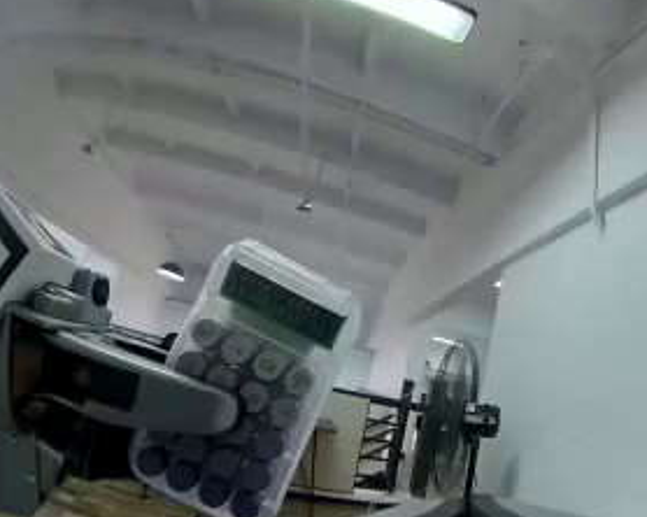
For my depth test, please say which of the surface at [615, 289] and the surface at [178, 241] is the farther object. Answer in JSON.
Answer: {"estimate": "surface at [178, 241]"}
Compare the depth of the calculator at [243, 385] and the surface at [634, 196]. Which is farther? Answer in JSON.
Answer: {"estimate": "surface at [634, 196]"}
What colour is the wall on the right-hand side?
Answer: The wall on the right is white.
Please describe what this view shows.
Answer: A gripper is next to a calculator with round buttons, seen from a low angle. Behind it is a room with a high beamed ceiling, hanging lights and plain walls. A fan stands on the right, near some furniture.
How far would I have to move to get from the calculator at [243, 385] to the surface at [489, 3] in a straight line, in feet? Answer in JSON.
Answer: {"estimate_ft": 8.8}
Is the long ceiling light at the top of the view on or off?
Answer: Switched on
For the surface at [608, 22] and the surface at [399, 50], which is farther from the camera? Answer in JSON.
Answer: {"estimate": "surface at [399, 50]"}
